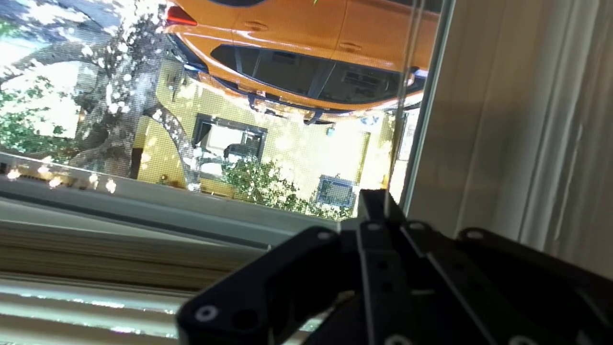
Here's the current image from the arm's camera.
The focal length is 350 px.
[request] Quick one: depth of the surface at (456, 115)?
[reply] 0.233 m
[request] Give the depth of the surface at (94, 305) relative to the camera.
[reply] 0.186 m
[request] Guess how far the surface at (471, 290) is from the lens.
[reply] 0.088 m
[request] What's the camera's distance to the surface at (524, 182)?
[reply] 0.218 m
